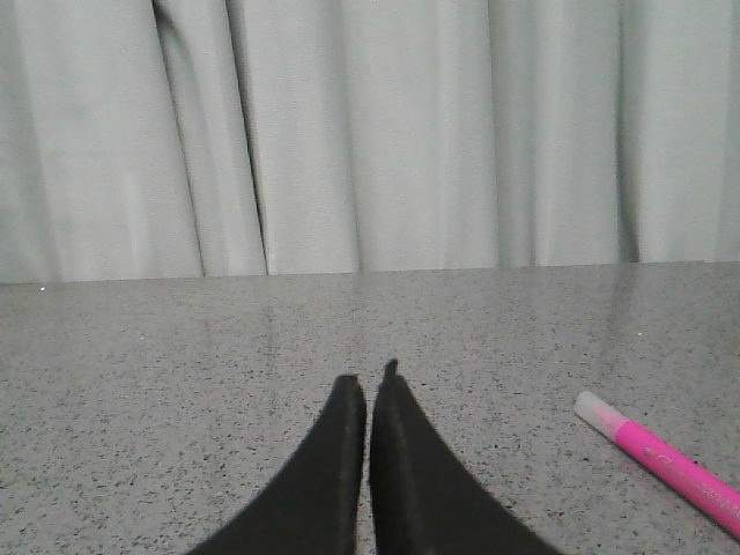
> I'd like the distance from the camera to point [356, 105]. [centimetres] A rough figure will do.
~62 centimetres
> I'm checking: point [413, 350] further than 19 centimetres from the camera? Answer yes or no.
yes
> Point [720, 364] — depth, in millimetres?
~395 millimetres
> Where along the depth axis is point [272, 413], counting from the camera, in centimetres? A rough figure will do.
~35 centimetres
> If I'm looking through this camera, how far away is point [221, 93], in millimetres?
~572 millimetres
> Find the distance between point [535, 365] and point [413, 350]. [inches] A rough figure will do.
~4 inches
